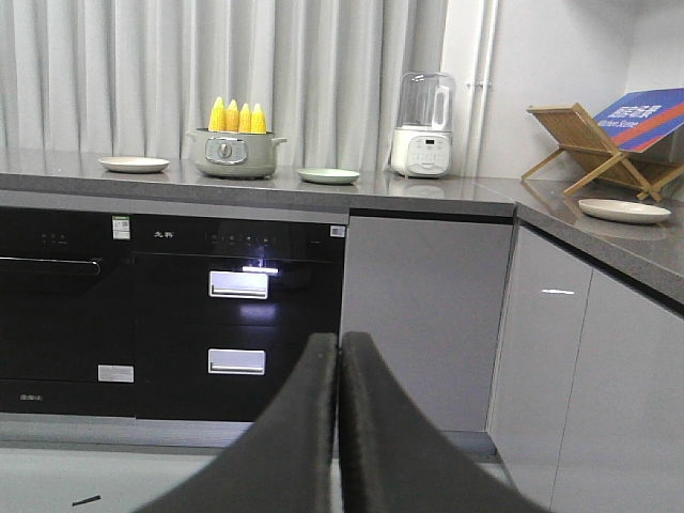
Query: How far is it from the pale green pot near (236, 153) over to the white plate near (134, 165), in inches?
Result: 11.5 in
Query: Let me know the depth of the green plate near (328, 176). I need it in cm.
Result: 156.9 cm
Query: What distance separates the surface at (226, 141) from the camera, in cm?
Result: 150.3 cm
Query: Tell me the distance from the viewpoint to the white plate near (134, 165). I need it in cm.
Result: 152.4 cm
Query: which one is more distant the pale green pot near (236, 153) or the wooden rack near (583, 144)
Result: the wooden rack
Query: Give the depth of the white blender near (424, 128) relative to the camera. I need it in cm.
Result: 185.9 cm
